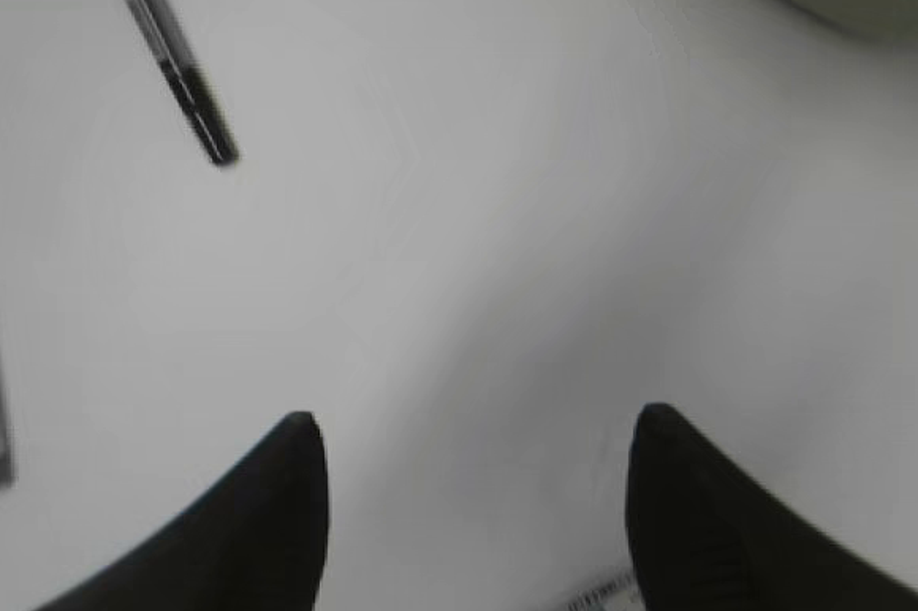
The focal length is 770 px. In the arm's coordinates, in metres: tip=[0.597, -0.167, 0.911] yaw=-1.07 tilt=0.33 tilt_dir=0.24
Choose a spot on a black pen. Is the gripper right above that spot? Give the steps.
Black pen: pixel (168, 53)
Going straight down, the gripper lands at: (440, 344)
Error right in the image: about -0.078 m
Error up in the image: about 0.088 m
Image right, in the arm's axes = (cos(yaw), sin(yaw)) = (cos(-1.07), sin(-1.07)) = (0.480, -0.877)
Image up, in the arm's axes = (-sin(yaw), cos(yaw)) = (0.877, 0.480)
Move = error right * image right + error up * image up = -0.078 * (0.480, -0.877) + 0.088 * (0.877, 0.480) = (0.040, 0.111) m
New position = tip + move = (0.597, -0.167) + (0.040, 0.111) = (0.637, -0.056) m
Distance to move = sqrt(0.040^2 + 0.111^2) = 0.118 m
Lined up (within 0.02 m)? 0.118 >= 0.02, so no
